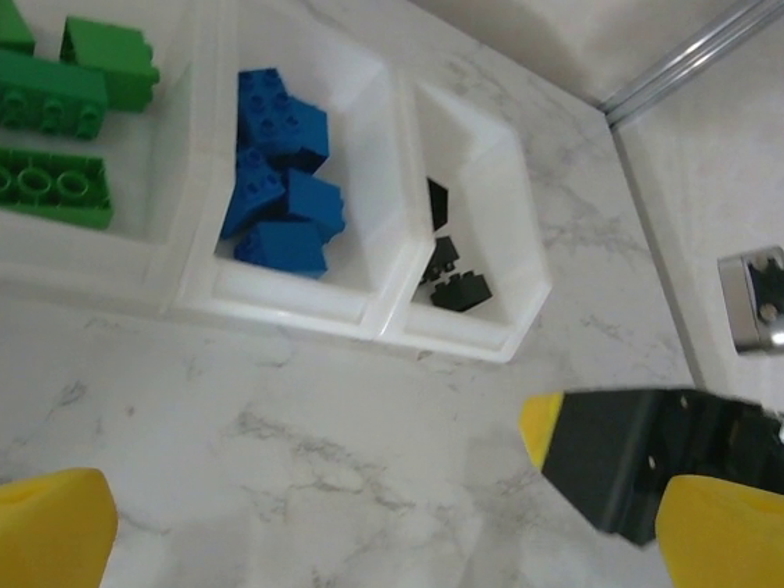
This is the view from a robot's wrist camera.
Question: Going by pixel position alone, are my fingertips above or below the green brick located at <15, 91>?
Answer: The fingertips appear below the green brick located at <15, 91> in the camera image.

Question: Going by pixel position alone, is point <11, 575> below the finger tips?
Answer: Yes.

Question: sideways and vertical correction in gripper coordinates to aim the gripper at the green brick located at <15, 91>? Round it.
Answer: You'd move 18 centimetres left and 5 centimetres up.

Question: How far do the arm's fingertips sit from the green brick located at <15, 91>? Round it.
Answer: Estimated at 27 centimetres.

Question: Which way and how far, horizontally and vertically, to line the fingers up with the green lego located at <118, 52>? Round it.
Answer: Shift it 15 centimetres left and 6 centimetres up.

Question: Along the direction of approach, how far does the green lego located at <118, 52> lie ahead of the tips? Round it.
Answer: Something like 25 centimetres.

